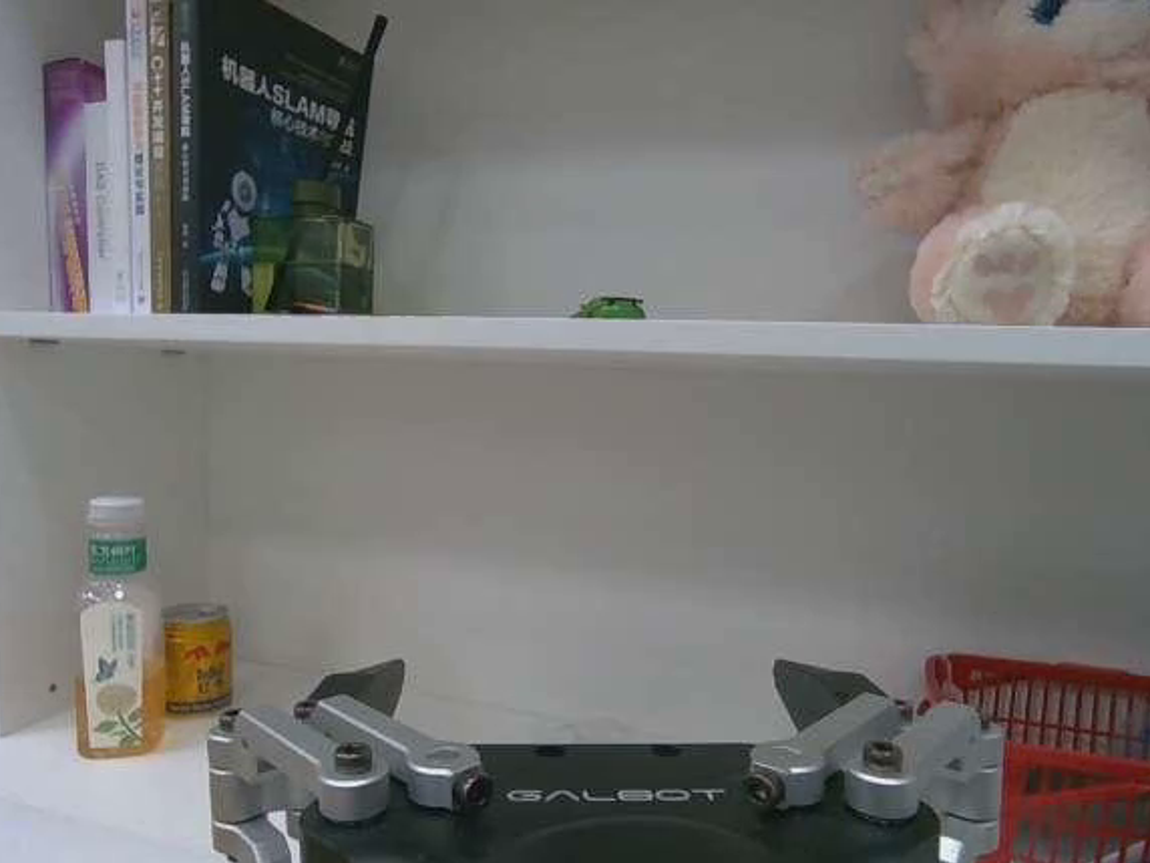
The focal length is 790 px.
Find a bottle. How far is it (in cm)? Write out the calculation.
Position in the image: (119, 693)
Edge pixels: (119, 497), (119, 755)
Span in pixels = 755 - 497 = 258 px
Physical span ≈ 20.3 cm
Depth = focal length * physical span / span in pixels = 790 * 20.3 / 258 = 62.2 cm
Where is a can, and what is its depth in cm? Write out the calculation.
Position in the image: (196, 632)
Edge pixels: (196, 603), (201, 710)
Span in pixels = sqrt((201 - 196)^2 + (710 - 603)^2) = 107 px
Physical span ≈ 9.4 cm
Depth = focal length * physical span / span in pixels = 790 * 9.4 / 107 = 69.4 cm
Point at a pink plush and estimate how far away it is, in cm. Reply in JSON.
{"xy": [1044, 190], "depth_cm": 44.9}
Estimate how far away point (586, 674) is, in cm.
72.1
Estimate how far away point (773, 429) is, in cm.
64.8
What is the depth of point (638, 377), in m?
0.680
